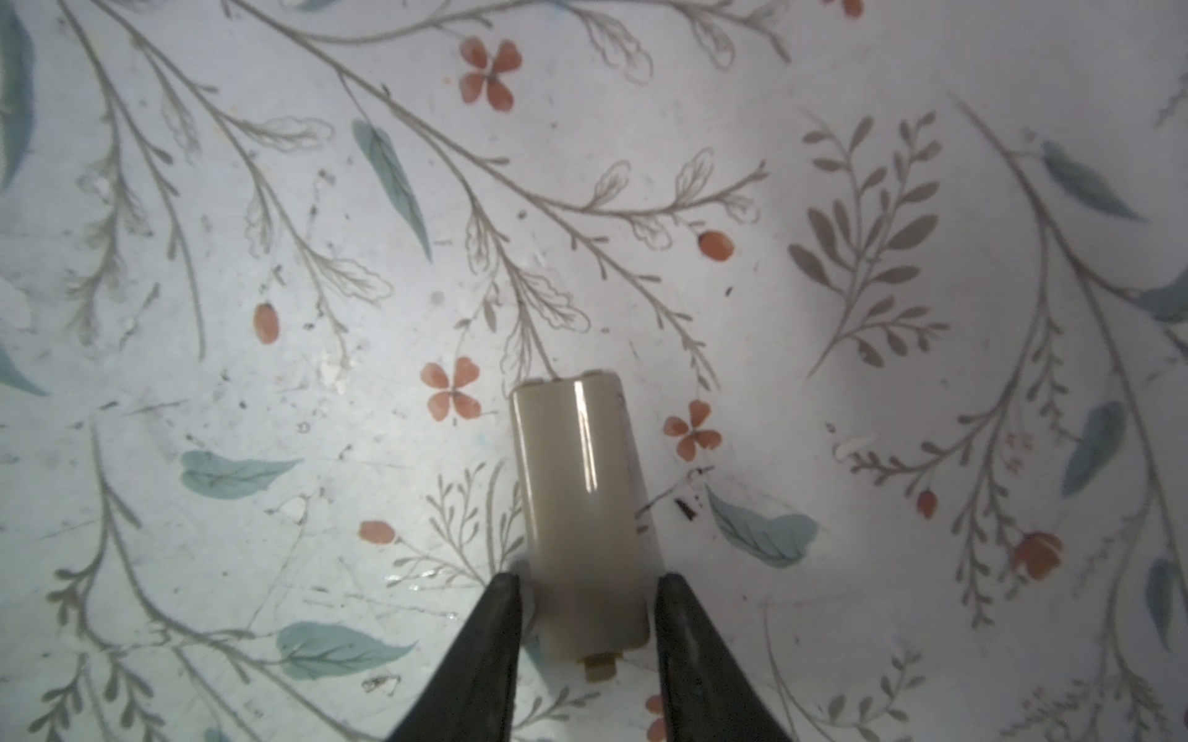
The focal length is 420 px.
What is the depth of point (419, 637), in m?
0.098
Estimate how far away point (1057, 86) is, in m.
0.088
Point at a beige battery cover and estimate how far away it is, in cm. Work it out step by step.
Pixel: (575, 452)
Edge pixels: (566, 379), (601, 679)
Size in the image = sqrt((601 - 566)**2 + (679 - 379)**2) = 302 px
Real size ~ 6.5 cm
Depth = focal length * real size / size in the image = 420 * 6.5 / 302 = 9.0 cm
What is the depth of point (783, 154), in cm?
8.8
